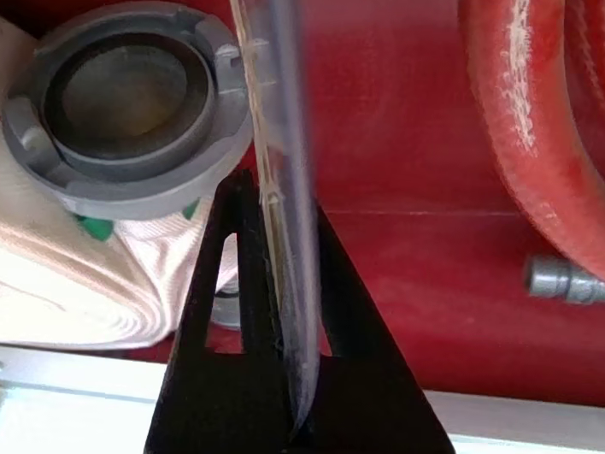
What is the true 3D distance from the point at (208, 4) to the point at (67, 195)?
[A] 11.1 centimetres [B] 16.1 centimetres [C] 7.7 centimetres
A
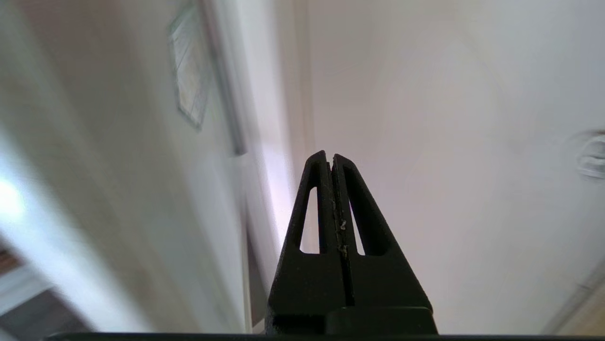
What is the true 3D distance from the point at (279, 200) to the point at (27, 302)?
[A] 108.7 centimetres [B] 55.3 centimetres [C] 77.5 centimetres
B
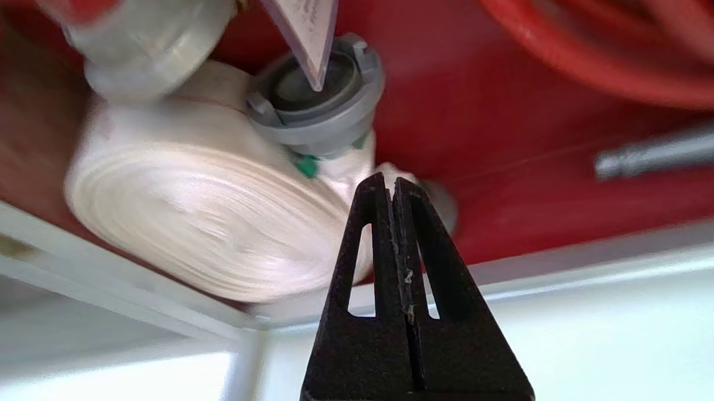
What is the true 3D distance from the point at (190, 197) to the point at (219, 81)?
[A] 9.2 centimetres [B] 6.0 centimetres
A
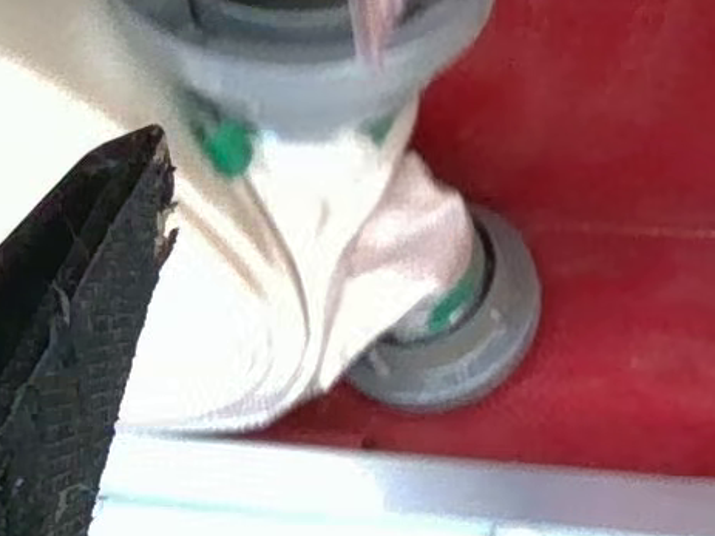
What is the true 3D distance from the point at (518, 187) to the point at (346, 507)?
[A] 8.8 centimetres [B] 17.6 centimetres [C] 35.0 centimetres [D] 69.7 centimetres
B
